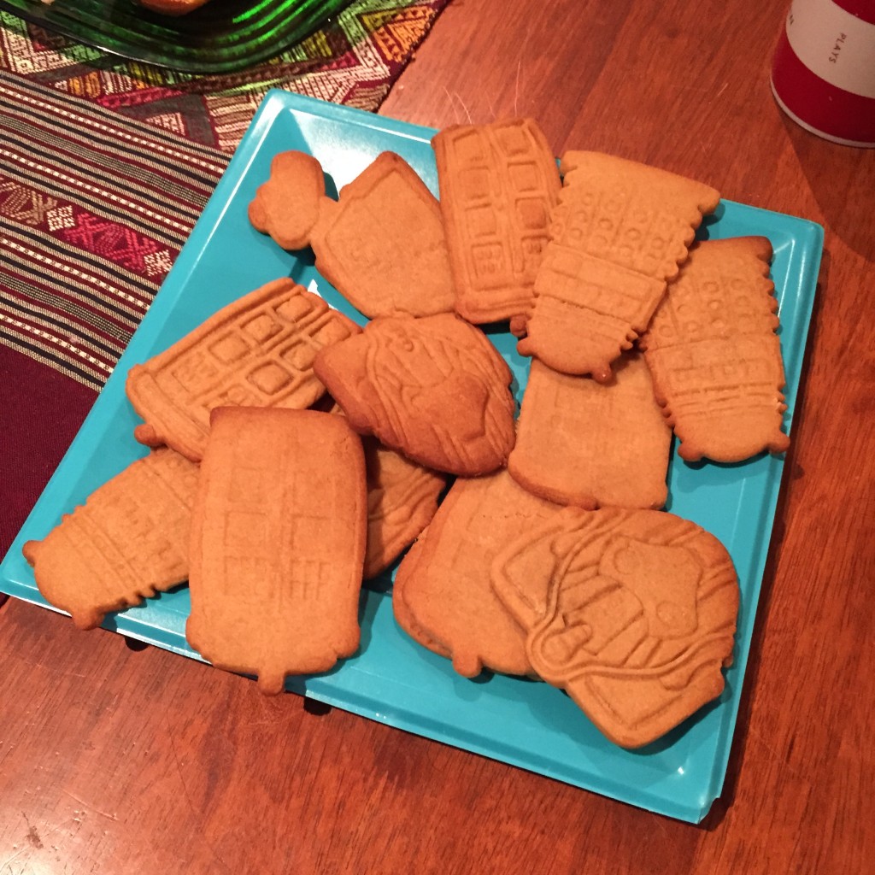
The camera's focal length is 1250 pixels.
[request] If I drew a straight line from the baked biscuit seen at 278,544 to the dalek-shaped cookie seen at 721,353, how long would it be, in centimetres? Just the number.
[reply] 17.8
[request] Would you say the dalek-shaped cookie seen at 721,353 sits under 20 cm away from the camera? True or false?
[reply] False
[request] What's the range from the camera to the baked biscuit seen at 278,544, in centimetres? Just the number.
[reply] 43.6
